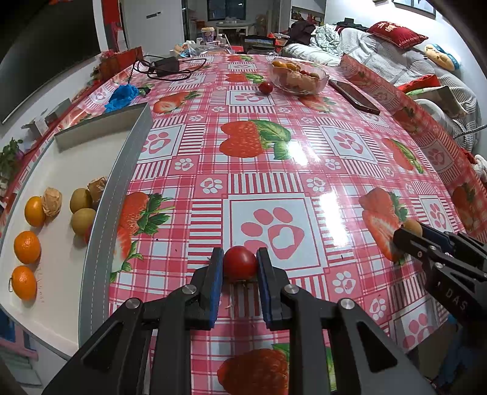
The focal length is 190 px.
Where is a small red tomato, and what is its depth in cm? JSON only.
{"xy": [240, 262], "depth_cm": 10.5}
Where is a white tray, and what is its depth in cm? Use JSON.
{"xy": [121, 170], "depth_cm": 14.5}
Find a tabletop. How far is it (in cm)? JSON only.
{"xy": [304, 170], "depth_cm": 17.6}
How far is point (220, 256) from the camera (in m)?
0.11
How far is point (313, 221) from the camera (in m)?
0.14
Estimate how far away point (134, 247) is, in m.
0.13
